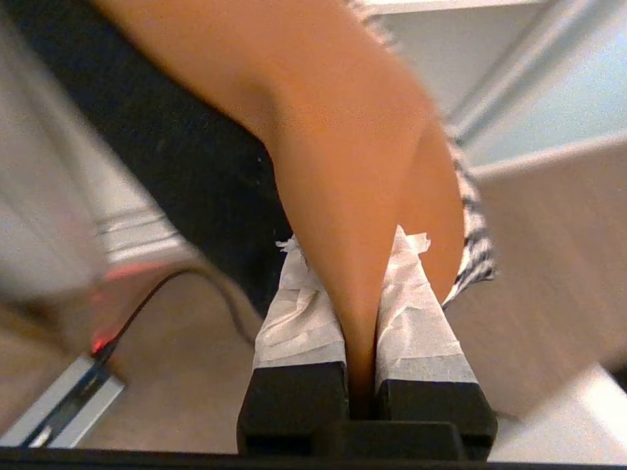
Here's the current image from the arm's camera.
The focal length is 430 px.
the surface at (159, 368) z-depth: 33 in.
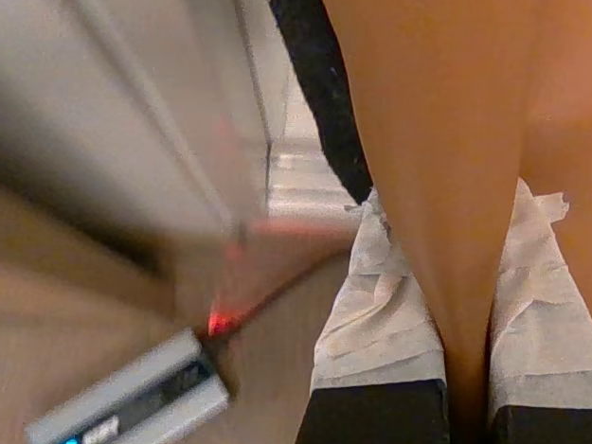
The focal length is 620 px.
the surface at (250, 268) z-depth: 33 in.
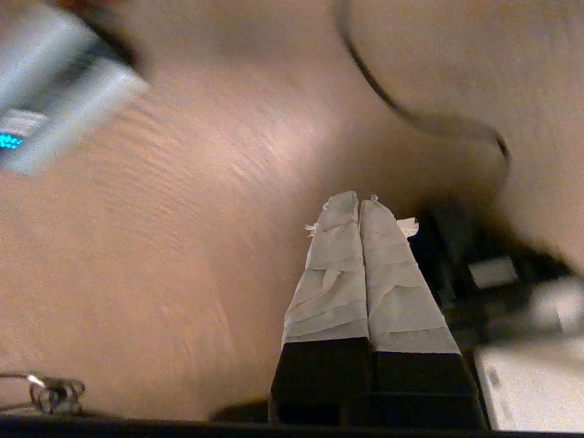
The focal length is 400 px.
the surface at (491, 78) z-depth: 24 in.
